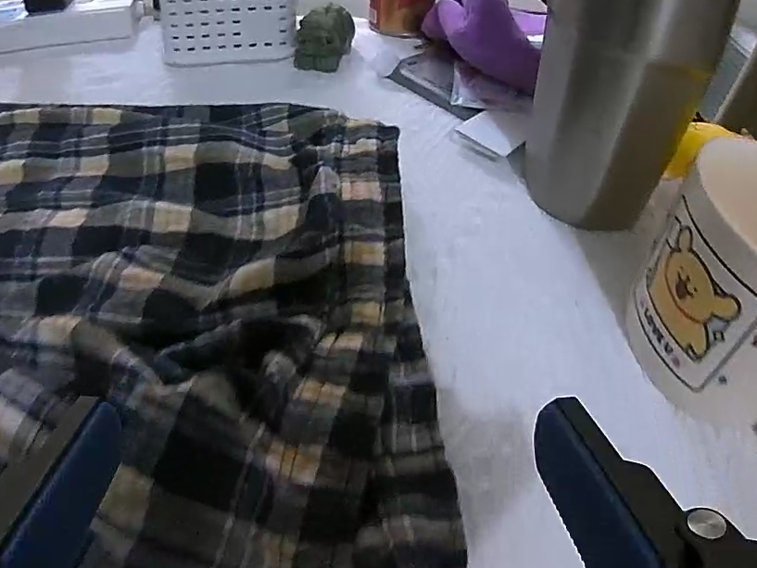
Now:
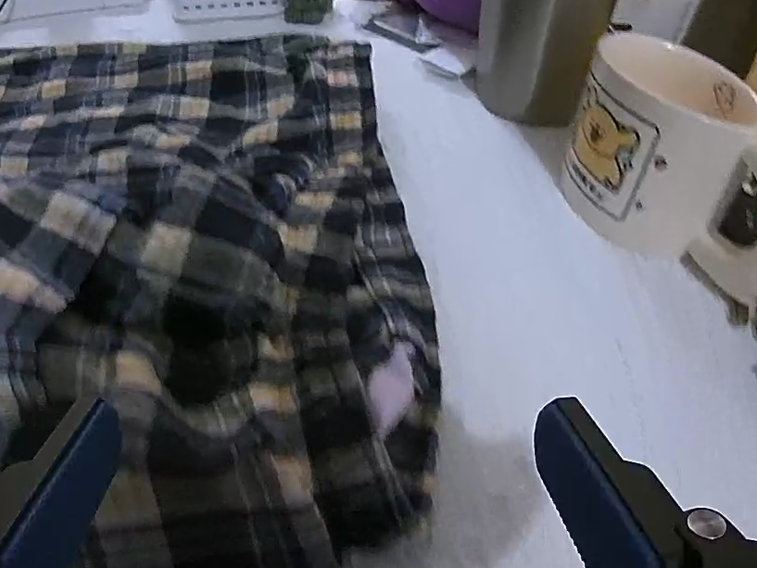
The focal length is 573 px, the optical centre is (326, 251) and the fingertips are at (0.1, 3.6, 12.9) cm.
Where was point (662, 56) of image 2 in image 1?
out of view
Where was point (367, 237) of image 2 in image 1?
[387, 443]
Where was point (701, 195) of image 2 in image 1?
out of view
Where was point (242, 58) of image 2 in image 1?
[234, 143]
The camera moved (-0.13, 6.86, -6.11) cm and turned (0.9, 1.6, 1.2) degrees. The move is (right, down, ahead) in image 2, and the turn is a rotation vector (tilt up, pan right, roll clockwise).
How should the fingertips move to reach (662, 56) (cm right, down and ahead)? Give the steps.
In image 1: out of view, so can't triangulate
Depth ≈ 26.1 cm
Right of the camera ≈ 18.4 cm
Down from the camera ≈ -10.6 cm
From the fingertips = (right, down, depth) - fingertips = (18.4, -10.6, 26.1) - (0.1, 3.6, 12.9) = (18.3, -14.2, 13.2) cm
Would the fingertips close on that exact spot? no
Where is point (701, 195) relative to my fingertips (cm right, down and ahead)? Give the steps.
In image 1: out of view, so can't triangulate
Depth ≈ 22.0 cm
Right of the camera ≈ 17.1 cm
Down from the camera ≈ -2.6 cm
From the fingertips = (right, down, depth) - fingertips = (17.1, -2.6, 22.0) - (0.1, 3.6, 12.9) = (17.0, -6.2, 9.1) cm
Would the fingertips close on that exact spot? no
